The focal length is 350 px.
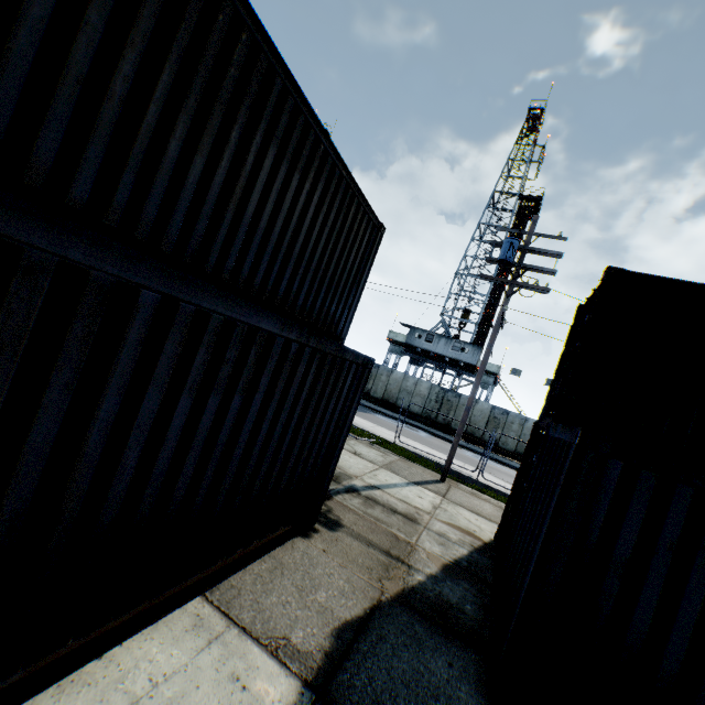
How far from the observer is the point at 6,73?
2402 mm

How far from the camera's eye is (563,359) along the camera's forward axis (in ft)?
26.7

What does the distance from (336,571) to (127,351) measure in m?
4.27

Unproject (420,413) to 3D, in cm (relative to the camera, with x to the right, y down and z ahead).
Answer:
(562, 507, 2923)

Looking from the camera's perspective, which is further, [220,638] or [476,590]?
[476,590]

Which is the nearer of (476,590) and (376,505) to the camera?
(476,590)

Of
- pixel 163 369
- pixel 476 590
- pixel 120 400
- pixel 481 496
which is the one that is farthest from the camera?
pixel 481 496

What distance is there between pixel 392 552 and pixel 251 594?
9.40ft

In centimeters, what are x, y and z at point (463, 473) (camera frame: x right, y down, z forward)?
(470, 512, 1497)

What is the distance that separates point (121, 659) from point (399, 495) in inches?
282

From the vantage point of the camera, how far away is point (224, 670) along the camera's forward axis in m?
3.00

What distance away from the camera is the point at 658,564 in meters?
3.43

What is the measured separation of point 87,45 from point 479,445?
28.8 m

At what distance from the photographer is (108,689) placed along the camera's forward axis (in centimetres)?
256

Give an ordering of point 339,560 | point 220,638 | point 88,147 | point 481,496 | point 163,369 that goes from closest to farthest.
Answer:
point 163,369 → point 88,147 → point 220,638 → point 339,560 → point 481,496

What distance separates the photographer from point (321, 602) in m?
4.23

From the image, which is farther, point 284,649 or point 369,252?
point 369,252

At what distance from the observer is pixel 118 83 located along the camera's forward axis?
9.73 feet

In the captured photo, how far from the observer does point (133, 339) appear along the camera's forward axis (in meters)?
2.25

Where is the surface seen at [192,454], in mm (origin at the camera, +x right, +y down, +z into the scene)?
(-1378, 876, 3031)

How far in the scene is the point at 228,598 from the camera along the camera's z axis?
3.77 meters

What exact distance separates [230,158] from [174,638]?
4.91 meters

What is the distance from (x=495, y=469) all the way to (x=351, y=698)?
63.5 ft
